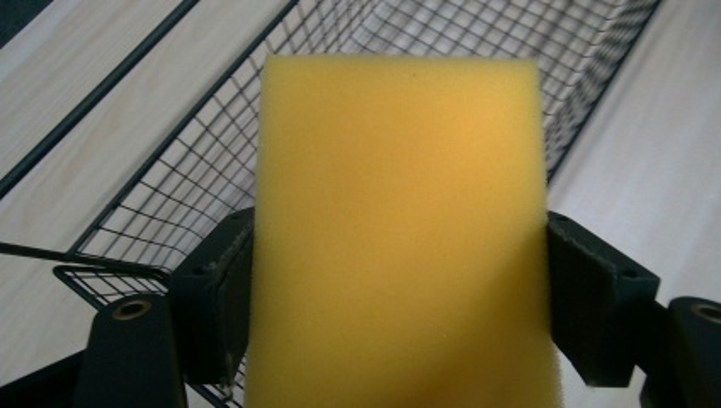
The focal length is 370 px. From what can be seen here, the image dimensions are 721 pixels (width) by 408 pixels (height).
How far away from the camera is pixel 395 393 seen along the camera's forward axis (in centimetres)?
7.4

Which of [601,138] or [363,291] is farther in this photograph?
[601,138]

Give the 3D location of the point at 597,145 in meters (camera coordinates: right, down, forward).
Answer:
(0.155, -0.039, 0.240)

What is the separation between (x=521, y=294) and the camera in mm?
78

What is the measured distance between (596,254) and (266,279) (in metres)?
0.066

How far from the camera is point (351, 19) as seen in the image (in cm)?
25.2

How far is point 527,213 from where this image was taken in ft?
0.262

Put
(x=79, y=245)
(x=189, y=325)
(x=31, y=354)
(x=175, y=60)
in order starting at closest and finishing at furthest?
(x=189, y=325) → (x=79, y=245) → (x=31, y=354) → (x=175, y=60)

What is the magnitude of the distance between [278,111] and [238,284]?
3.7cm

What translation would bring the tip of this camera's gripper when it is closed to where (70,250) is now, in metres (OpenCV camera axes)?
(-0.130, 0.012, 0.039)

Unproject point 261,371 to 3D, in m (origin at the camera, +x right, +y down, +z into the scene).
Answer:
(-0.021, 0.035, 0.077)

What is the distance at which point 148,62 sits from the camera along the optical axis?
25.8 cm

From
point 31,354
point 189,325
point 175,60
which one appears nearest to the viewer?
point 189,325

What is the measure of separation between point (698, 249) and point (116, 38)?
1.347 ft

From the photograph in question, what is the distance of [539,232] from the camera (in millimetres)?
81

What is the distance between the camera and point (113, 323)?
0.059 metres

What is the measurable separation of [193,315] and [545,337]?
2.81 inches

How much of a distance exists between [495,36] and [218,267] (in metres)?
0.261

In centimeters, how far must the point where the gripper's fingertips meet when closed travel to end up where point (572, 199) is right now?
17.1

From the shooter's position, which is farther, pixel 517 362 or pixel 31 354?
pixel 31 354

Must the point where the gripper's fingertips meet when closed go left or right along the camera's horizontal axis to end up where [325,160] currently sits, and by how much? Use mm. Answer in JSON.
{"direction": "left", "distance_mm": 17}

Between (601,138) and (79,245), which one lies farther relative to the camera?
(601,138)

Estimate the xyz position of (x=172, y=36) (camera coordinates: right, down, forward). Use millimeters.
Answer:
(-135, -120, 263)

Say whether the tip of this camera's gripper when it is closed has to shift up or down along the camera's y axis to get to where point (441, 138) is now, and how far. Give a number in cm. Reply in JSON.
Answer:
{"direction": "up", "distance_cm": 2.2}

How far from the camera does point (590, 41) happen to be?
10.07 inches

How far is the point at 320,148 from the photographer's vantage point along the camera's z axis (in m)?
0.079

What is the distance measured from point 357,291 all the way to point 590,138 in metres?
0.232
